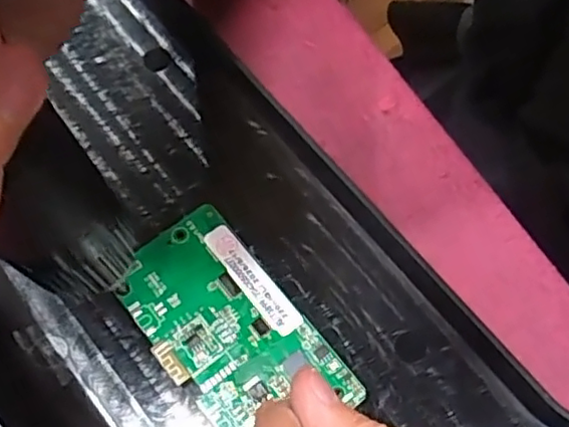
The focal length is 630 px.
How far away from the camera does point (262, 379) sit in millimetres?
219

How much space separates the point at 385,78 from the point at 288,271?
99mm

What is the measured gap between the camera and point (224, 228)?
24.3cm

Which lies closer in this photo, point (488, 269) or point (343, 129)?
point (488, 269)

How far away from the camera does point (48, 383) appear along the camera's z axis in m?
0.227

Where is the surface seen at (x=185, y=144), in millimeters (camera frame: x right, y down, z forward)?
(-40, -28, 264)

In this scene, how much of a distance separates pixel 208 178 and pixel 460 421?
0.134 meters

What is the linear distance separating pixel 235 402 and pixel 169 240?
66 millimetres

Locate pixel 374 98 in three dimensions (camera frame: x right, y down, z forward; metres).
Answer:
(0.039, -0.049, 0.274)

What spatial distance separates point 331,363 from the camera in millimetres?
220

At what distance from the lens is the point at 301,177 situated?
255 millimetres

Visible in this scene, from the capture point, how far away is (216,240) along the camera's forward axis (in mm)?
241

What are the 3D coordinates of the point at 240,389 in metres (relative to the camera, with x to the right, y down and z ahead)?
(-0.015, 0.061, 0.218)

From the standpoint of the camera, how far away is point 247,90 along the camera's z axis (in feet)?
0.884

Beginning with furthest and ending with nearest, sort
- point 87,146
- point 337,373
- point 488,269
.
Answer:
point 87,146
point 488,269
point 337,373

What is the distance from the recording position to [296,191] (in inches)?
9.98

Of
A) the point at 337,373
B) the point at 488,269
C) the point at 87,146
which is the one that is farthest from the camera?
the point at 87,146

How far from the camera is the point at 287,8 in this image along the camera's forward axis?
296 mm

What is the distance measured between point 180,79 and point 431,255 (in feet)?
0.424

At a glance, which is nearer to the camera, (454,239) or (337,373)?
(337,373)

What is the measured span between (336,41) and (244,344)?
0.145 metres

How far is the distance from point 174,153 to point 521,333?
0.154 metres

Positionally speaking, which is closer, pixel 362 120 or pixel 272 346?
pixel 272 346
